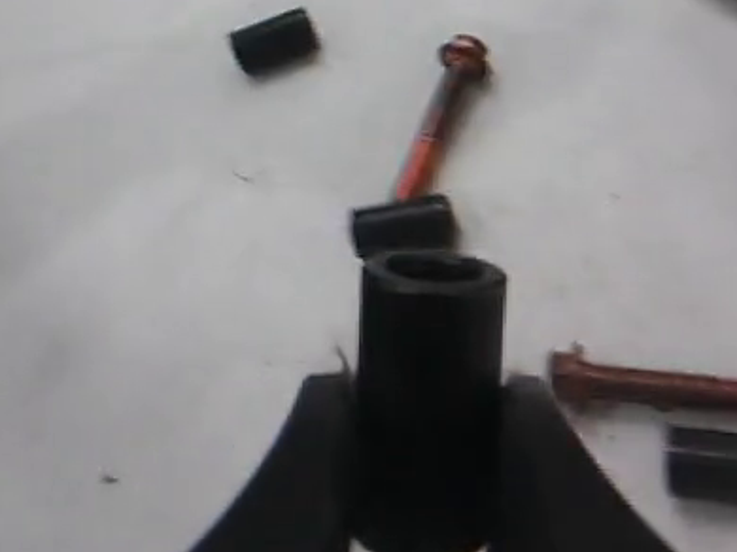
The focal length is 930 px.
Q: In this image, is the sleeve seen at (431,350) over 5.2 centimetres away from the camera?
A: yes
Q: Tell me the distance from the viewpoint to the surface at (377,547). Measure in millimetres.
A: 107 millimetres
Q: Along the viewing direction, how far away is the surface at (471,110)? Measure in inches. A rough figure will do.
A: 13 inches
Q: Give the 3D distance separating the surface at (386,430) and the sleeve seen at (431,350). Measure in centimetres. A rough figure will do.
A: 1 centimetre
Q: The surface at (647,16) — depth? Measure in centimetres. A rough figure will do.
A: 33 centimetres
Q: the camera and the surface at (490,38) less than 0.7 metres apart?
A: yes
